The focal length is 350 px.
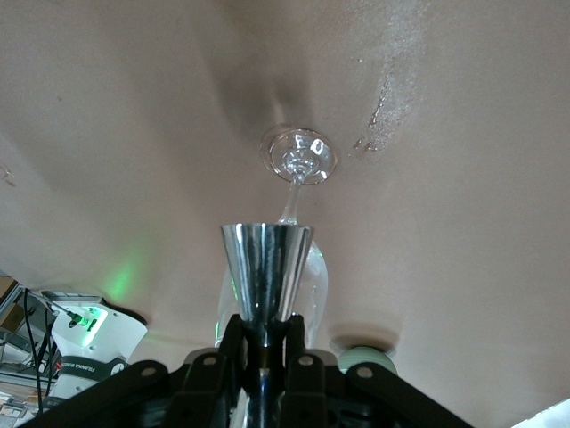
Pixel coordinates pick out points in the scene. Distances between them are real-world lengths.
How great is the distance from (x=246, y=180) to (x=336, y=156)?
0.350 feet

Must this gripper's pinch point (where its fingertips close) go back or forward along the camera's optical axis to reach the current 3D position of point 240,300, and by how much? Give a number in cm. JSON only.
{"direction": "back", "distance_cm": 2.2}

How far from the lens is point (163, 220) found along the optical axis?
471 millimetres

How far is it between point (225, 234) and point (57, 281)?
734 millimetres

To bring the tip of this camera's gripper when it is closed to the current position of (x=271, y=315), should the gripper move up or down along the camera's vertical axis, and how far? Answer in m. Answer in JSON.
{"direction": "up", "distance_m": 0.024}

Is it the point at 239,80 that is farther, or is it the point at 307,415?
the point at 239,80

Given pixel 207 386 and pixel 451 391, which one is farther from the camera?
pixel 451 391

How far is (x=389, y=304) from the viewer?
1.780ft

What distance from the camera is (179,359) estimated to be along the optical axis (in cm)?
102.3

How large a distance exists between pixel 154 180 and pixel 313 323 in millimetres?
269

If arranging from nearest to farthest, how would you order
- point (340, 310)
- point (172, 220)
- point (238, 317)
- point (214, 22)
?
point (238, 317) → point (214, 22) → point (172, 220) → point (340, 310)

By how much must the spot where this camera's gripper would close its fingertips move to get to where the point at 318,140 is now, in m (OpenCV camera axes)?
(0.039, -0.135, 0.160)

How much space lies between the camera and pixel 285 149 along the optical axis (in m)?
0.339

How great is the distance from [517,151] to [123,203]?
450 millimetres

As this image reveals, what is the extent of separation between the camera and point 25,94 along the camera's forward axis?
13.46 inches

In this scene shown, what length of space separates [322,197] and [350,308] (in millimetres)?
271

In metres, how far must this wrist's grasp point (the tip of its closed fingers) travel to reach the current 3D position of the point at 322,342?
0.592

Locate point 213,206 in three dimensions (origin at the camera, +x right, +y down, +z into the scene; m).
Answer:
(-0.093, -0.014, 0.430)

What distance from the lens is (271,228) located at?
5.25 inches

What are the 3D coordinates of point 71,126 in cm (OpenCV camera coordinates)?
(-23.0, -9.7, 36.4)

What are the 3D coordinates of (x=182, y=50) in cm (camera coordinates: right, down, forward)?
(-8.6, -13.6, 27.9)

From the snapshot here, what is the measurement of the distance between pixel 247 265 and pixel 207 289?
0.508 metres

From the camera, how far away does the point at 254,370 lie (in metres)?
0.136

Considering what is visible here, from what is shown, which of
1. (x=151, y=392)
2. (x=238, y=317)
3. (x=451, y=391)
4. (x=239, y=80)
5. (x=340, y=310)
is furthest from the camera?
(x=451, y=391)

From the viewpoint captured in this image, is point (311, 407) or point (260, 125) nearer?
point (311, 407)

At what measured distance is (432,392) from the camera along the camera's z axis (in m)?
0.854

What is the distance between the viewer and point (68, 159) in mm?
405
